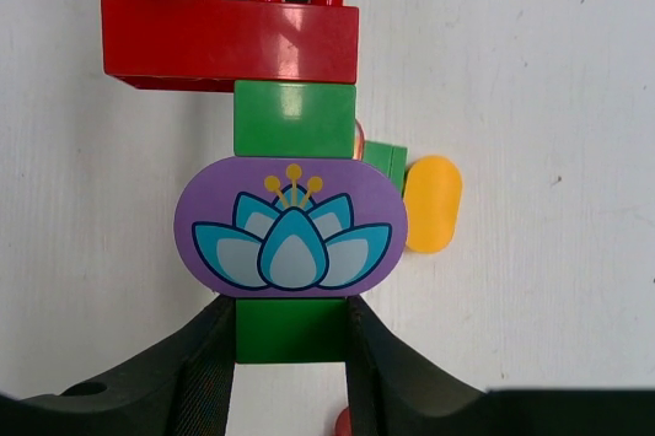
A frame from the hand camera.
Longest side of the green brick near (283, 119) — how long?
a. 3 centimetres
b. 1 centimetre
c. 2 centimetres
a
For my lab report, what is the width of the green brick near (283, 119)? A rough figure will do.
2 centimetres
